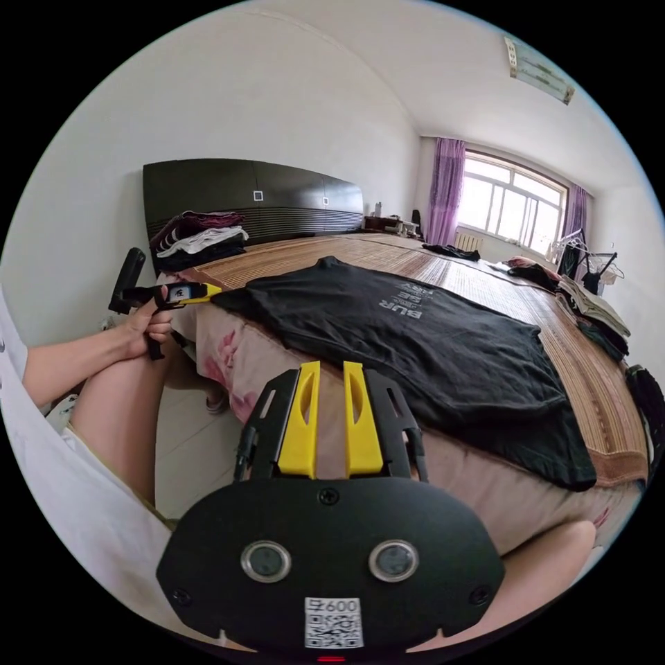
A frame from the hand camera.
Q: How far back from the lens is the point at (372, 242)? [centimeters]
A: About 148.4 centimeters.
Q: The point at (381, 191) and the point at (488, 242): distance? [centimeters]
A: About 308.1 centimeters.
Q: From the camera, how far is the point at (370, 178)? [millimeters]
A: About 2606 millimeters.
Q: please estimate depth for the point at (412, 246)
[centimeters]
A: About 151.9 centimeters.
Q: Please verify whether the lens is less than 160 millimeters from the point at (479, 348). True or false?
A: False.
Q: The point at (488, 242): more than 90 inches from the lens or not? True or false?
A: True.
